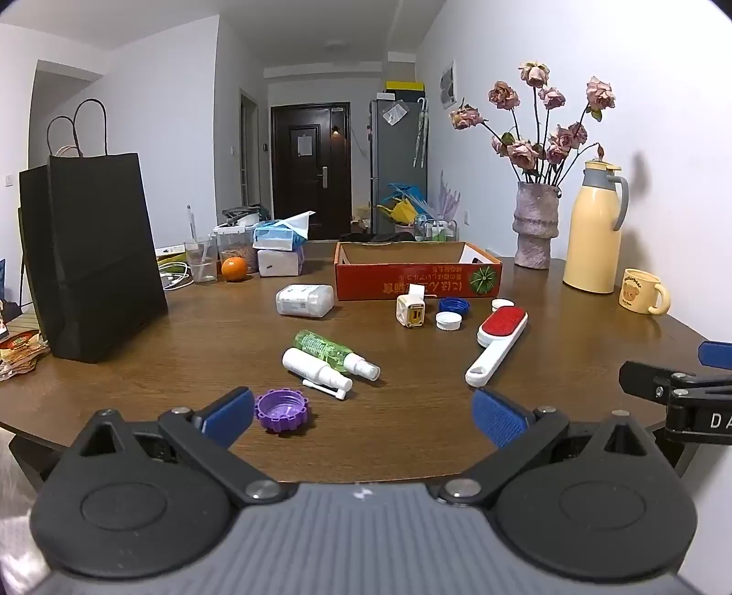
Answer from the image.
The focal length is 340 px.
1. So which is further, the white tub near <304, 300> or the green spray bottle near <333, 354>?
the white tub
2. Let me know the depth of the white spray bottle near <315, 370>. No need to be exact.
38cm
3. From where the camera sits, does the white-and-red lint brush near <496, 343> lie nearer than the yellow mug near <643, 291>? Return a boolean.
true
